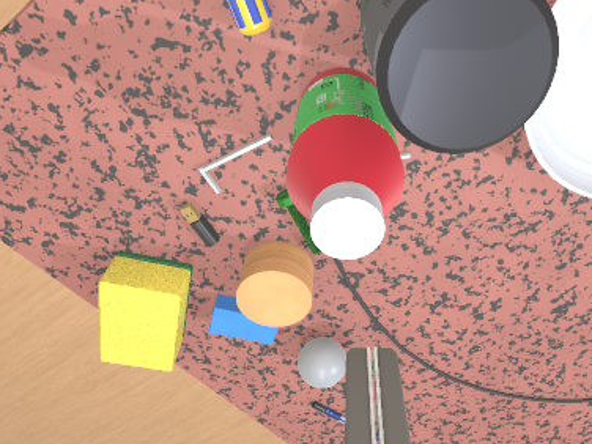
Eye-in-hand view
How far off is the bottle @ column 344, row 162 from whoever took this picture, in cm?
About 19.3 cm.
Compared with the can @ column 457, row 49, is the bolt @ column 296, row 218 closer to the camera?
Nope.
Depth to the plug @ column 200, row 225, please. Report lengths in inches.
About 13.3 in.
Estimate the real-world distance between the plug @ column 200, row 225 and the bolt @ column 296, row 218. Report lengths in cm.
About 6.9 cm.
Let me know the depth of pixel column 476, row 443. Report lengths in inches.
About 19.3 in.
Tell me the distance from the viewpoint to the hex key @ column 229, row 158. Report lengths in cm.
About 31.5 cm.
